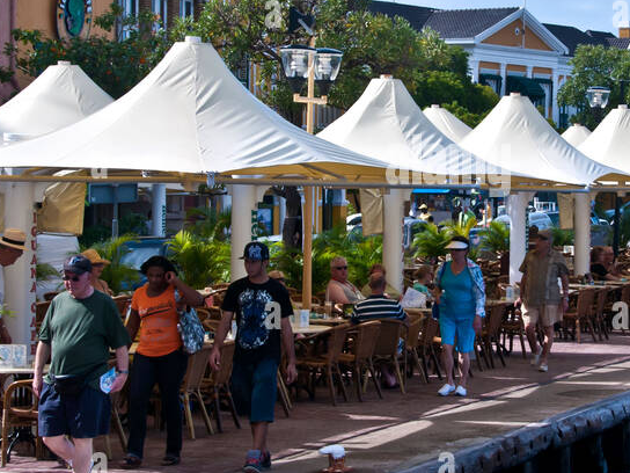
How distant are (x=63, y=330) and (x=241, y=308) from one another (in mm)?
1765

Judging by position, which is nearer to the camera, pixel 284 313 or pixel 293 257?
pixel 284 313

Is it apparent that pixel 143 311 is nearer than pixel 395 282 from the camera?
Yes

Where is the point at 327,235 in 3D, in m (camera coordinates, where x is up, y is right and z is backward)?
(0.01, 0.19, -22.86)

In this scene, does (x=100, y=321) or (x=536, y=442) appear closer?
(x=100, y=321)

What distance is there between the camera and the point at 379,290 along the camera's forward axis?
57.2ft

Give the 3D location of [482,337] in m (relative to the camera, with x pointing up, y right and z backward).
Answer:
(-1.36, 2.25, -20.11)

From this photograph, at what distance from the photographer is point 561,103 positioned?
76676 mm

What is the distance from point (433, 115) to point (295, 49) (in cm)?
652

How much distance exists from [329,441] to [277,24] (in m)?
22.1

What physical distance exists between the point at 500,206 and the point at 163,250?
96.7ft

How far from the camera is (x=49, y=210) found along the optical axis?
18.1 metres

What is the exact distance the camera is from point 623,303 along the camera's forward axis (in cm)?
2567

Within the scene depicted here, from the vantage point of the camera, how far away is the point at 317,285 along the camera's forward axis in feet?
71.2

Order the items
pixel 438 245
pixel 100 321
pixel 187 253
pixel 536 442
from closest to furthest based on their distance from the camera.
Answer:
pixel 100 321 < pixel 536 442 < pixel 187 253 < pixel 438 245

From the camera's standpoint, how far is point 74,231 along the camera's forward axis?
59.9 ft

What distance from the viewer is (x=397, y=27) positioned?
118ft

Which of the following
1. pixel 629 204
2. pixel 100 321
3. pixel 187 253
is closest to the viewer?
pixel 100 321

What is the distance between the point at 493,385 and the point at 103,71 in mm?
16521

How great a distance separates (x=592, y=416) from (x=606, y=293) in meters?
8.38

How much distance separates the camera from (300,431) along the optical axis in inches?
579

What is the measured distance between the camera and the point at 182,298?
12914 mm

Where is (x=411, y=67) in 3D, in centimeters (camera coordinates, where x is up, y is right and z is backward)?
(418, 239, -3714)
